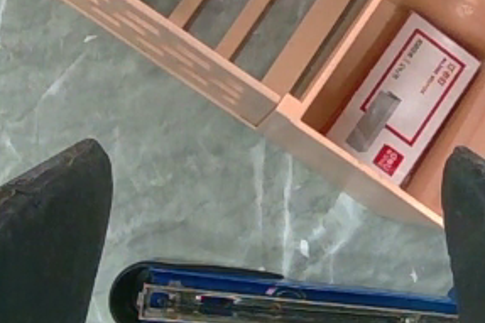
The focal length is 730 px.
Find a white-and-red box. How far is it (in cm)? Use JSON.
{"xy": [397, 109], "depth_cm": 30.5}
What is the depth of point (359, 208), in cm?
31.3
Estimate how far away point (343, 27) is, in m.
0.299
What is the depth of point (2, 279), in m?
0.096
